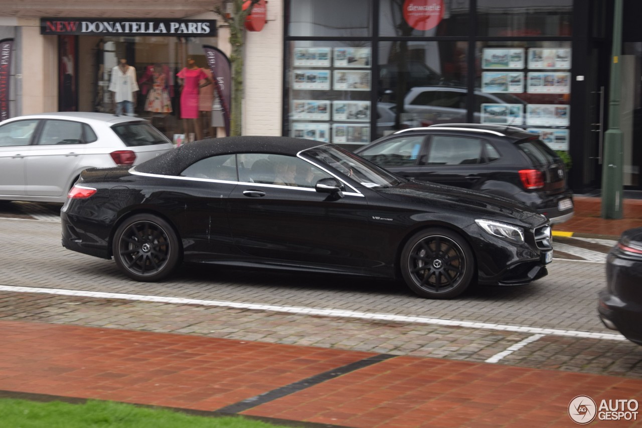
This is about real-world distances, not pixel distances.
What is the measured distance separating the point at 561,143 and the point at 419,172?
6736 mm

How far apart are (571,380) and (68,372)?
3.17 metres

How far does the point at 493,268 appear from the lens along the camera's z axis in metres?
8.04

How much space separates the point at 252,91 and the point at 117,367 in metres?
13.7

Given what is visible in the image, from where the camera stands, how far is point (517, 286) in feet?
29.6

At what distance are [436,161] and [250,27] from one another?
8163 millimetres

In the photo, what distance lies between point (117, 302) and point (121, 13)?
13.0 m

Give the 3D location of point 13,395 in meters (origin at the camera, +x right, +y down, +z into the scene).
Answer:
(-1.74, 1.02, 5.05)

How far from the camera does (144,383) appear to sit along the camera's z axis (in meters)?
5.38

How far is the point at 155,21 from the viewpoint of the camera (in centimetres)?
1962

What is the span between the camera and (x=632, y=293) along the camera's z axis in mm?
5648

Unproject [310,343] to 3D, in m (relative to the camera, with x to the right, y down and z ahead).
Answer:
(-0.08, 0.96, 6.64)

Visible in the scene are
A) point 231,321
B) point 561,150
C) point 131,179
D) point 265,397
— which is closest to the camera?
point 265,397

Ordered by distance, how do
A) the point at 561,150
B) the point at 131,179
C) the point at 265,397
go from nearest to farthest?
the point at 265,397, the point at 131,179, the point at 561,150

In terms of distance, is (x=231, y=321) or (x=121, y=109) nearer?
(x=231, y=321)

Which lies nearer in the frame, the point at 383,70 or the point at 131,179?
the point at 131,179

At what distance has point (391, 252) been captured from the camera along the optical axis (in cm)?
826

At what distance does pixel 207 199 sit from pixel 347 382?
3625mm

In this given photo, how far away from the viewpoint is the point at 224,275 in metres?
9.49

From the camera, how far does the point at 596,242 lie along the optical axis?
41.4 feet

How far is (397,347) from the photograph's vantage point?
6.56 meters

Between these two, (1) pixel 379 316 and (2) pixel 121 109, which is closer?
(1) pixel 379 316

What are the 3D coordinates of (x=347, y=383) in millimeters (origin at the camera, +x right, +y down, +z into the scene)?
(161, 1035, 5461)
